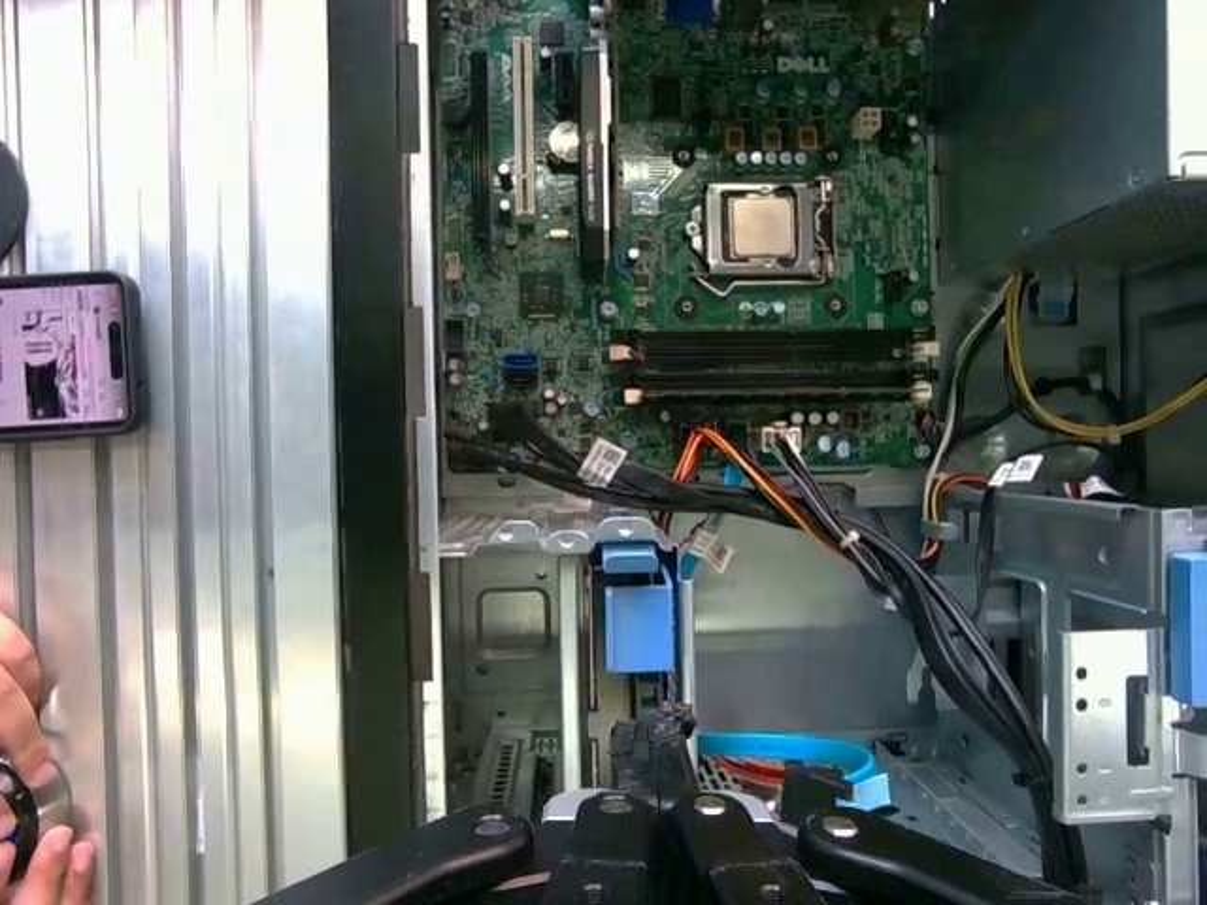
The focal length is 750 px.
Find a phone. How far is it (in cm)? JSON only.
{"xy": [68, 325], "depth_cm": 35.9}
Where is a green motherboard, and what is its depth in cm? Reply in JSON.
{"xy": [685, 221], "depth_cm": 36.9}
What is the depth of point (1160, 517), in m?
0.233
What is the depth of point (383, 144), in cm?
20.7
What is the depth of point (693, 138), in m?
0.369
